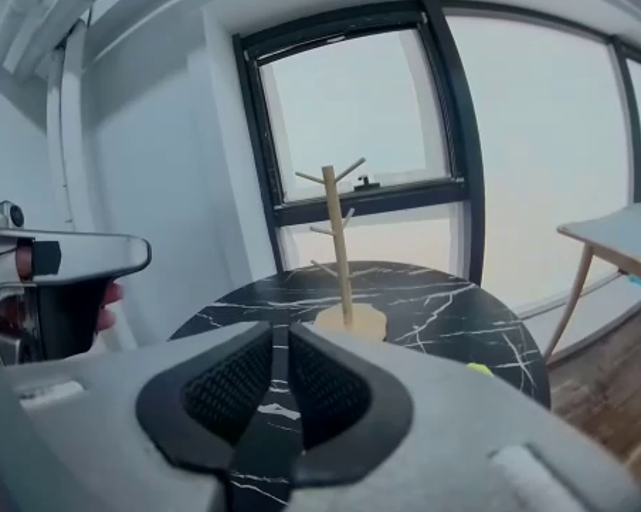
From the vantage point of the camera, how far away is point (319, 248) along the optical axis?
1.057 metres

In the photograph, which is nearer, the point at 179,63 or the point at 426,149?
the point at 179,63

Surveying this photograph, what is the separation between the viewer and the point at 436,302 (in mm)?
495

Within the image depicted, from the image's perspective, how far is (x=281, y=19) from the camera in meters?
0.586

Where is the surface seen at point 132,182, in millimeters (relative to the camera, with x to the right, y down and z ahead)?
(-796, -290, 658)

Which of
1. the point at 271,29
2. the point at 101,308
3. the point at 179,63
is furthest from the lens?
the point at 271,29

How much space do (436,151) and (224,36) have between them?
3.532 ft

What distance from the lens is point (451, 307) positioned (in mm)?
468

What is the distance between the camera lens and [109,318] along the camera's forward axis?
119 mm

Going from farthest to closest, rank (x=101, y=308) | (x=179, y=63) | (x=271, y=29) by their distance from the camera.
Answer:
(x=271, y=29) > (x=179, y=63) > (x=101, y=308)

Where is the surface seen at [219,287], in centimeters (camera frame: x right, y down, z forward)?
(-39.1, 13.3, 78.5)

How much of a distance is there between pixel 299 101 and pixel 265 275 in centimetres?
80.5

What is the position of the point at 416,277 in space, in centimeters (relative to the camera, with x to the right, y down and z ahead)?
(27.6, 6.6, 61.8)

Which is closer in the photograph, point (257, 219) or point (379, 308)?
point (379, 308)

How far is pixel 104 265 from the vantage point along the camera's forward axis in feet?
0.293

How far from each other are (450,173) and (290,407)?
40.31 inches

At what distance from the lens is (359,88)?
2.563ft

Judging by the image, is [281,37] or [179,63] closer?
[179,63]

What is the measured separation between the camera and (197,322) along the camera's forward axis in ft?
1.758

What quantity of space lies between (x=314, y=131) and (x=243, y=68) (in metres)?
0.439

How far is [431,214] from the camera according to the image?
0.951m

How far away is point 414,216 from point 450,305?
0.585 metres

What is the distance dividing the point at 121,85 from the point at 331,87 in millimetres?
978
